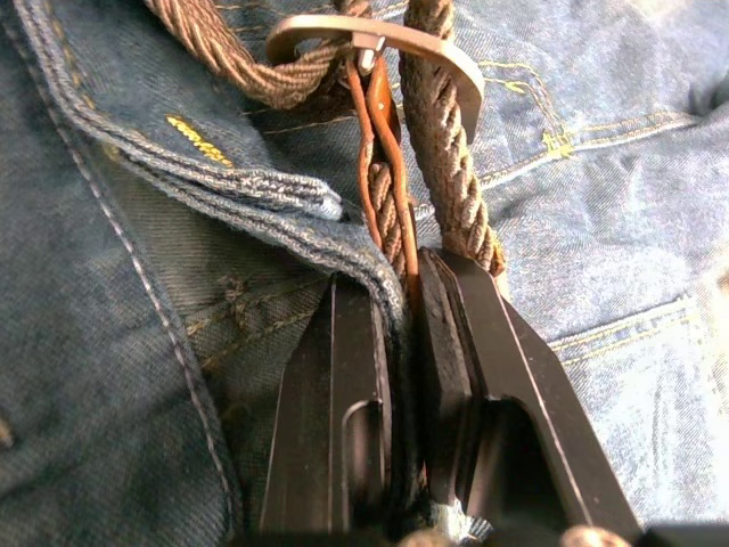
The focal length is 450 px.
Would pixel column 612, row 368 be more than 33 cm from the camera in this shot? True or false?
false
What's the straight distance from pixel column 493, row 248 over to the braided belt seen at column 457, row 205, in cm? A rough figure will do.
1 cm
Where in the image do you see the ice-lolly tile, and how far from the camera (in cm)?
not in the image
